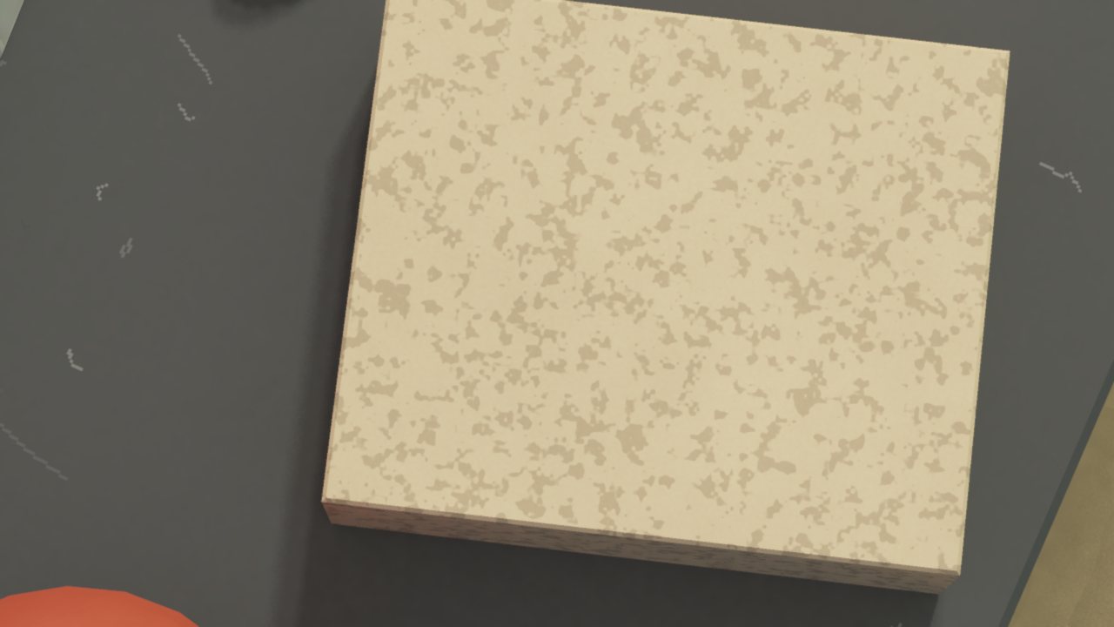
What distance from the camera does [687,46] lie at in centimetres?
69.3

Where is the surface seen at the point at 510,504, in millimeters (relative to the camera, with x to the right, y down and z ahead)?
(-9, 37, 676)

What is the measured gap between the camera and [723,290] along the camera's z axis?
68.4 cm

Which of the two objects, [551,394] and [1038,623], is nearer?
[551,394]

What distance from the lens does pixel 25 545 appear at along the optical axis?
710 mm

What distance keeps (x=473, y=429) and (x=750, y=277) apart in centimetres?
6.2

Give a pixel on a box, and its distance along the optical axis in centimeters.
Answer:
(669,290), 68.4 centimeters

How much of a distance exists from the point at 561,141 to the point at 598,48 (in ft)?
0.066

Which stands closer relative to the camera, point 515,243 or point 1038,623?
point 515,243

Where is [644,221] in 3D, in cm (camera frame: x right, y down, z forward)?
(1.7, -1.8, 68.6)

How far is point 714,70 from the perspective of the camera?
0.692 metres

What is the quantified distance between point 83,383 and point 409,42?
98 mm

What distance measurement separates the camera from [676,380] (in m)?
0.681

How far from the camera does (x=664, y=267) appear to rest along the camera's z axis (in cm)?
68.5

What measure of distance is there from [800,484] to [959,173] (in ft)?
0.226

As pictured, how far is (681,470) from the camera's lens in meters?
0.678

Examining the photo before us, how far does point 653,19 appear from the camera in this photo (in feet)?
2.276

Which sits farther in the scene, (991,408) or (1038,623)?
(1038,623)
